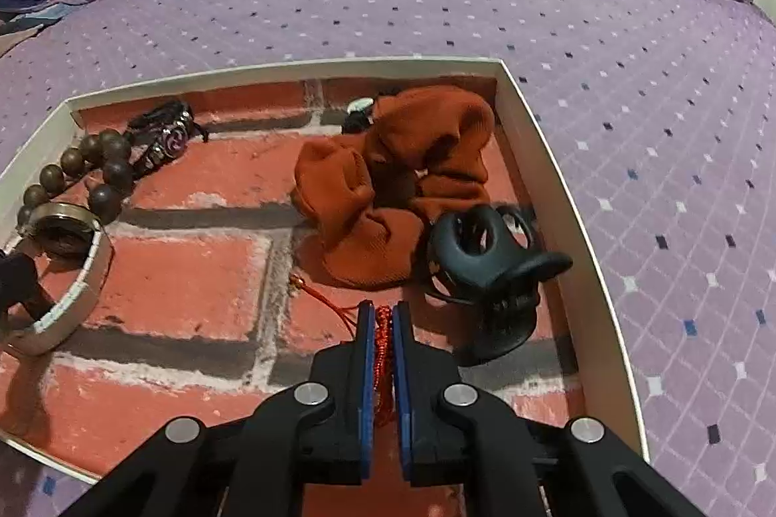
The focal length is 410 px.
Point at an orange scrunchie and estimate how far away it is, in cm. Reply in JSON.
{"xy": [372, 188], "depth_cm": 16.0}
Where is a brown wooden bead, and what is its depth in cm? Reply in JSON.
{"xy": [73, 164], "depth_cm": 22.3}
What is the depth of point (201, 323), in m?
0.16
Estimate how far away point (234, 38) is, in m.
0.37
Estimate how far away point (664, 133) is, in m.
0.24
